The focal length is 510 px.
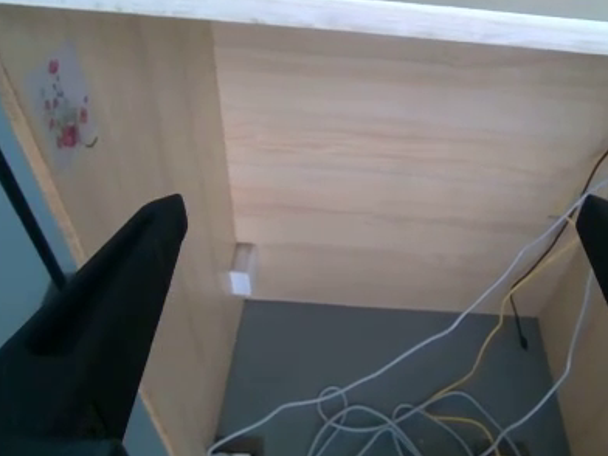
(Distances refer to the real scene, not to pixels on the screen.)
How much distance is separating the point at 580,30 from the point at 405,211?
666 millimetres

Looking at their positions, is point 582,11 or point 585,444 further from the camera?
point 585,444

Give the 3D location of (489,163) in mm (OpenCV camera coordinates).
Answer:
(344, -118, 918)

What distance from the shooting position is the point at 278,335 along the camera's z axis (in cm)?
119.4

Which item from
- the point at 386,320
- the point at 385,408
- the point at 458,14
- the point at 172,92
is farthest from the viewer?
the point at 386,320

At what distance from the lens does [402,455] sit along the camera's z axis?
102.6cm

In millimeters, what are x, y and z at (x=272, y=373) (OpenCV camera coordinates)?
(-68, 323, 1139)

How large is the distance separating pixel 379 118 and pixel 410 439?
659 mm

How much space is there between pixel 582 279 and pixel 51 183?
100.3 centimetres

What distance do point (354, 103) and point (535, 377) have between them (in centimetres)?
76.0

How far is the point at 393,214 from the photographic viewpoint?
40.76 inches

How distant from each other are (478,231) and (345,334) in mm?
392

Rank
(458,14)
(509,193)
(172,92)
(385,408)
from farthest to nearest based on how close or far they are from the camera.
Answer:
(385,408) → (509,193) → (172,92) → (458,14)

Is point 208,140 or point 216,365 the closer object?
point 208,140

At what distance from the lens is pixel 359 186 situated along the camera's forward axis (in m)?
0.990

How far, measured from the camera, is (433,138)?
892 mm

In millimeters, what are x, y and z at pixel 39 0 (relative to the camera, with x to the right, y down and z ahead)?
(-182, -157, 368)

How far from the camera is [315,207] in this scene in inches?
40.89

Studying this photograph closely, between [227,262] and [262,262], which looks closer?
[227,262]

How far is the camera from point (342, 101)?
861 mm

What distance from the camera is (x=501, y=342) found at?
46.32 inches

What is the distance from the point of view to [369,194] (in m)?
1.000

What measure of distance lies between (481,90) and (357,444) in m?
0.731
